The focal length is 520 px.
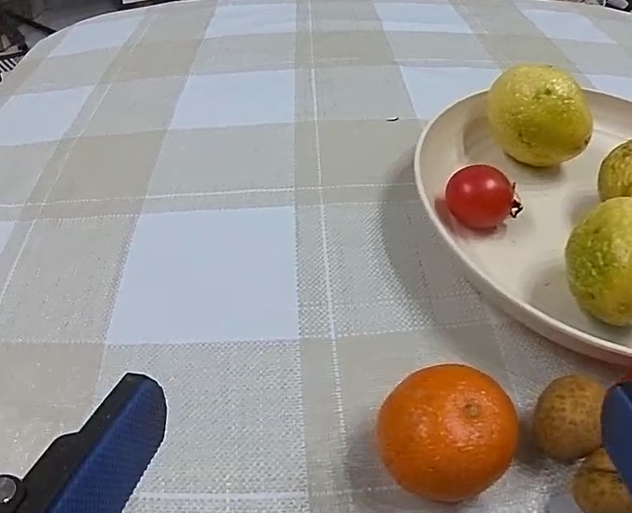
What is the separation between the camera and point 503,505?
166 millimetres

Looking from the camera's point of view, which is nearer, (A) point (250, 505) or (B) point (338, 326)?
(A) point (250, 505)

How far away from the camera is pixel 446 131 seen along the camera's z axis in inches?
11.65

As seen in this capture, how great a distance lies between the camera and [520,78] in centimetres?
26.9

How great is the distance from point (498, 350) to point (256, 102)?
9.74 inches

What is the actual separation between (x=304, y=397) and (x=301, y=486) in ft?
0.124

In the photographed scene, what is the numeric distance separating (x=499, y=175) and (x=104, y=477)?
0.225 metres

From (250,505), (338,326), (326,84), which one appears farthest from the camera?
(326,84)

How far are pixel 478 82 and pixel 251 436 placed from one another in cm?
32.7

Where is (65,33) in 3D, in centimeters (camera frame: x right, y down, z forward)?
(-28.7, -24.0, 49.8)

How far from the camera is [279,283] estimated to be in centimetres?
24.6

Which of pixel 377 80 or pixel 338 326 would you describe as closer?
pixel 338 326

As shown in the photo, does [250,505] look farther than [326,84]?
No

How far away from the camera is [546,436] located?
167 mm

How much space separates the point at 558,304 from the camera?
8.93 inches

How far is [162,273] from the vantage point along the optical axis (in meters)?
0.252

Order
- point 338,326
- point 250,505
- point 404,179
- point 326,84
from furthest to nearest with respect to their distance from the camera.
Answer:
point 326,84, point 404,179, point 338,326, point 250,505

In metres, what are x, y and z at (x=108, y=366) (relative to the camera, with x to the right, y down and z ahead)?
(-0.092, 0.048, 0.214)

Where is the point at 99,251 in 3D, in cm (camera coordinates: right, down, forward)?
(-11.6, -0.2, 26.4)

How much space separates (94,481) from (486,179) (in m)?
0.221

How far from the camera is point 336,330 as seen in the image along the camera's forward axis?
0.227 meters

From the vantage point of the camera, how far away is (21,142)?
1.124 feet

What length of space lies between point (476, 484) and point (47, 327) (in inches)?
7.84
